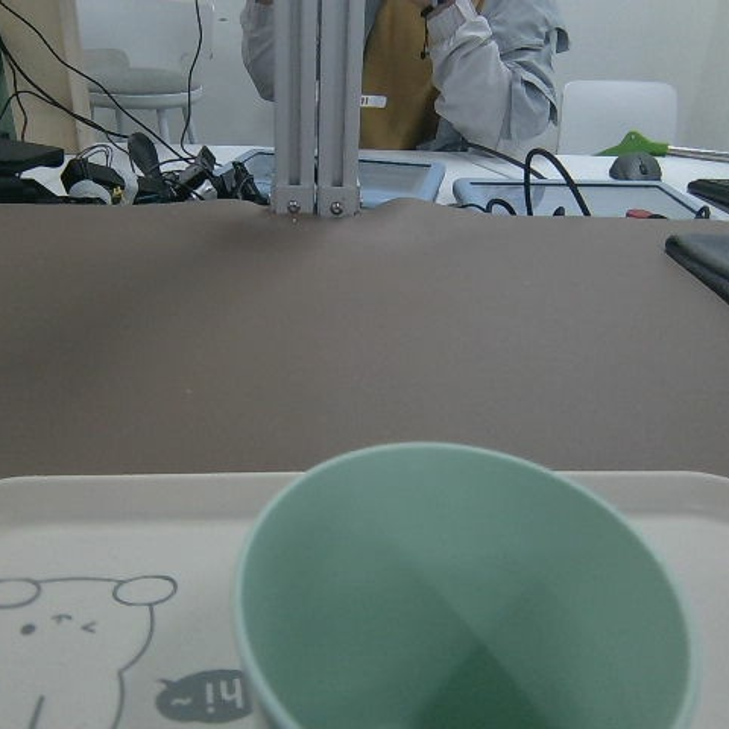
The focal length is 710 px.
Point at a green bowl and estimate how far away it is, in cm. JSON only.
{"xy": [444, 585], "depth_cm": 16.8}
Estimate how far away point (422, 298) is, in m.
0.434
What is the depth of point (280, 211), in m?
0.544
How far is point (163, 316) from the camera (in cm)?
39.5
